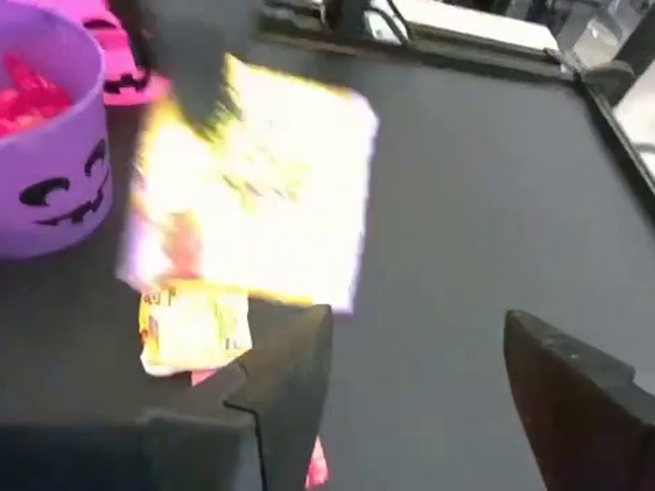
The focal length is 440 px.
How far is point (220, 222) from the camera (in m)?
0.364
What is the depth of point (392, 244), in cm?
39.9
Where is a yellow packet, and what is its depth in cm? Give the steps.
Pixel: (194, 329)
Edges: (190, 281), (198, 368)
Span in the image = √((198 − 190)² + (368 − 281)²) = 87 px
Actual span ≈ 6.1 cm
Depth = focal length × actual span ÷ span in the image = 440 × 6.1 ÷ 87 = 30.9 cm
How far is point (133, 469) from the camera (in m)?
0.036
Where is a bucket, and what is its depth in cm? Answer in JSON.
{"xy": [27, 179], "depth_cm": 25.2}
